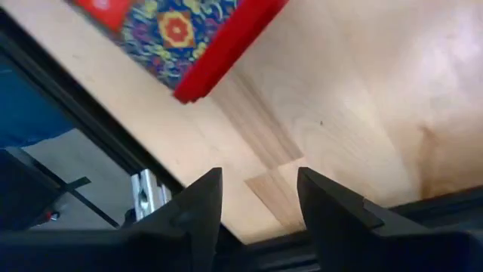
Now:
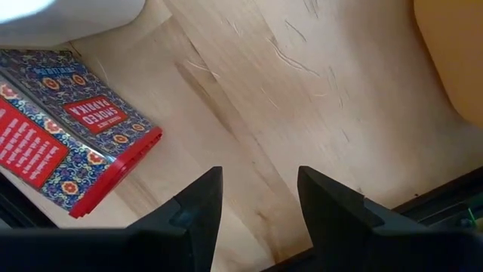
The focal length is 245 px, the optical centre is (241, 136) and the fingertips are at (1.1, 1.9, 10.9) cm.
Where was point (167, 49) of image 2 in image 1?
out of view
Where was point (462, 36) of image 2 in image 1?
out of view
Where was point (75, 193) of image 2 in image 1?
[187, 45]
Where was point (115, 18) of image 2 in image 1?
out of view
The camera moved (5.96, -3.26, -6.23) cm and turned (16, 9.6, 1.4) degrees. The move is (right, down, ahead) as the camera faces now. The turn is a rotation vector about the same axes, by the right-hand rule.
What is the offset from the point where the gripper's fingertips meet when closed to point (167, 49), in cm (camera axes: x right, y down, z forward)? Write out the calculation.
In image 1: out of view, so can't triangulate
Depth ≈ 16.4 cm
Right of the camera = (x - centre x) * depth / focal length = (167 - 241) * 16.4 / 245 = -5.0 cm
Down from the camera = (y - centre y) * depth / focal length = (49 - 136) * 16.4 / 245 = -5.8 cm
From the fingertips = (right, down, depth) - fingertips = (-5.0, -5.8, 16.4) - (1.1, 1.9, 10.9) = (-6.1, -7.7, 5.5) cm
If I closed now, would that point be between the fingertips? no
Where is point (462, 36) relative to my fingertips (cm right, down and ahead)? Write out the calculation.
In image 1: out of view, so can't triangulate
Depth ≈ 11.9 cm
Right of the camera = (x - centre x) * depth / focal length = (462 - 241) * 11.9 / 245 = 10.7 cm
Down from the camera = (y - centre y) * depth / focal length = (36 - 136) * 11.9 / 245 = -4.9 cm
From the fingertips = (right, down, depth) - fingertips = (10.7, -4.9, 11.9) - (1.1, 1.9, 10.9) = (9.6, -6.8, 1.0) cm
If I closed now, would that point be between the fingertips? no
